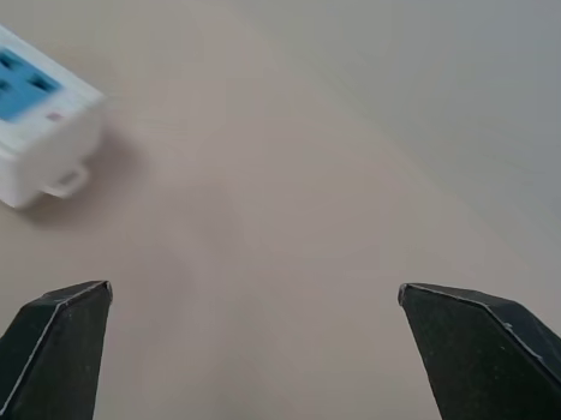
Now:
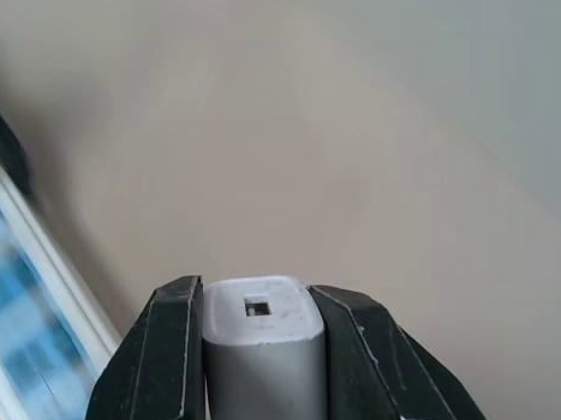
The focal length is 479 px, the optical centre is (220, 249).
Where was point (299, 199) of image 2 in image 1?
[174, 120]
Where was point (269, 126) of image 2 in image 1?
[143, 61]
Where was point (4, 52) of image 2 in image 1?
out of view
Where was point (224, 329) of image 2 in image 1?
moved
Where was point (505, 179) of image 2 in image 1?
[341, 121]
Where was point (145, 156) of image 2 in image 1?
hidden
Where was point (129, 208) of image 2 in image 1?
out of view
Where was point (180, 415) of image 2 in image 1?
on the gripper
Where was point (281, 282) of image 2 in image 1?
moved
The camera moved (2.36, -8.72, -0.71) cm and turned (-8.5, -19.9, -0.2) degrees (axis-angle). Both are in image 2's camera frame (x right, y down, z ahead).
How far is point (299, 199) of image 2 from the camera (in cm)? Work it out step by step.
Match in image 1: (174, 120)
Lens distortion: small
Corrected for the turn = (174, 120) rotated by (8.5, 19.9, 0.2) degrees = (346, 34)
Disparity in y = 34 - 199 = -165 px
Pixels from centre = 34 - 249 = -215 px
Depth = (focal length * move down - pixels from centre * move ahead) / disparity = (479 * (-8.72) - (-215) * (-0.71)) / (-165) = (-4176.88 - 152.65) / (-165) = -4329.53 / (-165) = 26.2 cm
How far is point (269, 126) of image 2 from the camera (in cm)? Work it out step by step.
Match in image 1: (143, 61)
Lens distortion: small
Corrected for the turn = (143, 61) rotated by (8.5, 19.9, 0.2) degrees = (313, -29)
Disparity in y = -29 - 126 = -155 px
Pixels from centre = -29 - 249 = -278 px
Depth = (focal length * move down - pixels from centre * move ahead) / disparity = (479 * (-8.72) - (-278) * (-0.71)) / (-155) = (-4176.88 - 197.38) / (-155) = -4374.26 / (-155) = 28.2 cm
